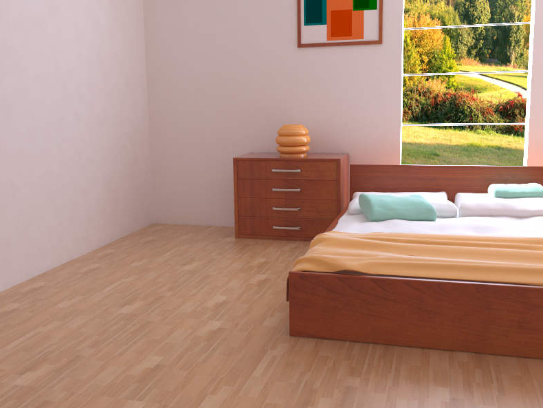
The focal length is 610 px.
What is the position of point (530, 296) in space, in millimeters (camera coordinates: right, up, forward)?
(1026, -367, 2446)

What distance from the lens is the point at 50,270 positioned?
385 centimetres

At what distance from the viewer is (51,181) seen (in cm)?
386

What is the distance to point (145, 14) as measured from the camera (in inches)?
197

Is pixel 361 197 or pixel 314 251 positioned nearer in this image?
pixel 314 251

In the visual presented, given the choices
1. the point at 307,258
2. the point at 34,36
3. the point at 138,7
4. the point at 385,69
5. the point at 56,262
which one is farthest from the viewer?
the point at 138,7

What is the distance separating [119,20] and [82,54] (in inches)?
23.9

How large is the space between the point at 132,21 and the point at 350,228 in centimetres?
261

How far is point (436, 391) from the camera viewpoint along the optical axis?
87.4 inches

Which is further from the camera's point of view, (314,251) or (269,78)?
(269,78)

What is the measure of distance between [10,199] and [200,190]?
1889mm

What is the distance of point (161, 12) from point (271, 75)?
106 centimetres

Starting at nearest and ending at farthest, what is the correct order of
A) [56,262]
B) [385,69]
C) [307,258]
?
[307,258] < [56,262] < [385,69]

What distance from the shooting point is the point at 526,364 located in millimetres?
2429

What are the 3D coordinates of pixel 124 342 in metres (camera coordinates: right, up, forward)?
(-0.65, -0.61, 2.68)

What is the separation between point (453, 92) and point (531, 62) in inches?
83.5

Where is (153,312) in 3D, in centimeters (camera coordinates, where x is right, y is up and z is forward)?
(-60, -55, 307)

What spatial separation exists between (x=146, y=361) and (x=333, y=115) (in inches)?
110

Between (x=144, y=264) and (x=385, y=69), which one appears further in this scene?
(x=385, y=69)

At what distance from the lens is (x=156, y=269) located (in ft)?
12.6

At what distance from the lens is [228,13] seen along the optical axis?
4823 mm

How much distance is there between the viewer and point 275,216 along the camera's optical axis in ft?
15.0

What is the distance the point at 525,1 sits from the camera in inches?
242
